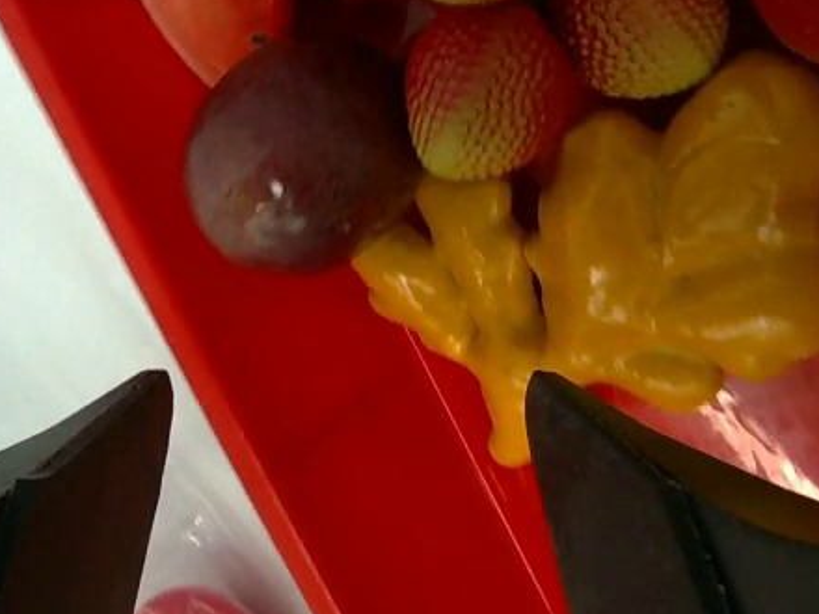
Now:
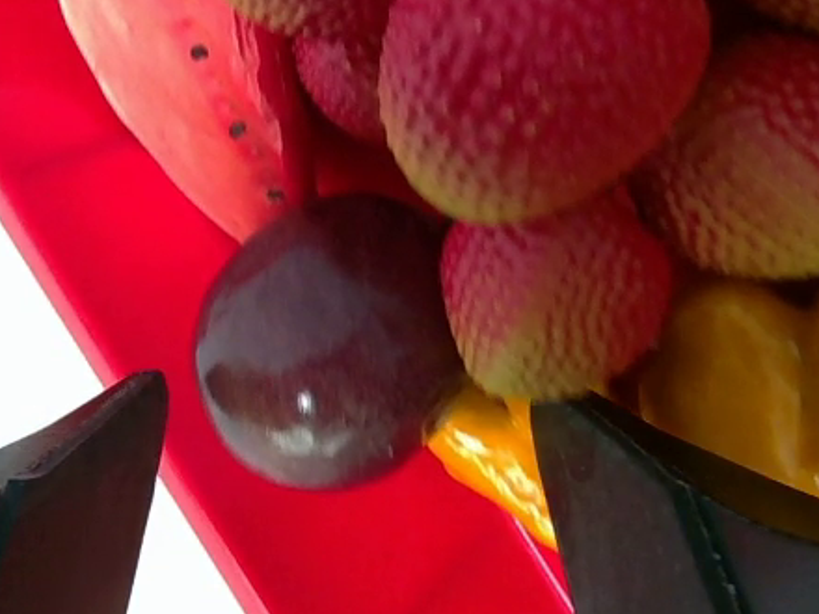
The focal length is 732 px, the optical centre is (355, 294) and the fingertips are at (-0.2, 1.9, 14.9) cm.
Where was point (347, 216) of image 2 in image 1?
[328, 41]
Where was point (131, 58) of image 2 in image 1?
out of view
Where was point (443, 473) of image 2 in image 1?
[367, 304]
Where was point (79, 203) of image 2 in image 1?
[82, 34]
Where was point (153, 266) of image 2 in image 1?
[141, 100]
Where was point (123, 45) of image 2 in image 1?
out of view
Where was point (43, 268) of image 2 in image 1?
[53, 91]
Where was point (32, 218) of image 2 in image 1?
[47, 44]
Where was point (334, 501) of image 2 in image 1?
[289, 288]
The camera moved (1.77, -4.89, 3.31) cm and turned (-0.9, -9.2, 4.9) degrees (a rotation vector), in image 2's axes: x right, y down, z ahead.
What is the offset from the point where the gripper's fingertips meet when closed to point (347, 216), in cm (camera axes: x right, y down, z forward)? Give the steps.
Same point in image 1: (328, 41)
Lens distortion: small
Corrected for the turn = (328, 41) rotated by (0.9, 9.2, -4.9) degrees = (424, 25)
Disparity in y = 25 - 216 = -191 px
Pixels from centre = 25 - 294 = -269 px
Depth = (focal length * move down - pixels from centre * move ahead) / disparity = (732 * (-4.89) - (-269) * 3.31) / (-191) = (-3579.48 - (-890.39)) / (-191) = -2689.09 / (-191) = 14.1 cm
Right of the camera = (x - centre x) * depth / focal length = (347 - 355) * 14.1 / 732 = -0.2 cm
Down from the camera = (y - centre y) * depth / focal length = (216 - 294) * 14.1 / 732 = -1.5 cm
From the fingertips = (right, down, depth) - fingertips = (-0.2, -1.5, 14.1) - (-0.2, 1.9, 14.9) = (0.0, -3.4, -0.8) cm
Would the fingertips close on that exact spot? no
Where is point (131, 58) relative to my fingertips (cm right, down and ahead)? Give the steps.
Same point in image 1: out of view, so can't triangulate
Estimated depth ≈ 16.2 cm
Right of the camera = (x - centre x) * depth / focal length = (131 - 355) * 16.2 / 732 = -5.0 cm
Down from the camera = (y - centre y) * depth / focal length = (58 - 294) * 16.2 / 732 = -5.2 cm
From the fingertips = (right, down, depth) - fingertips = (-5.0, -5.2, 16.2) - (-0.2, 1.9, 14.9) = (-4.8, -7.1, 1.3) cm
Would the fingertips close on that exact spot? no
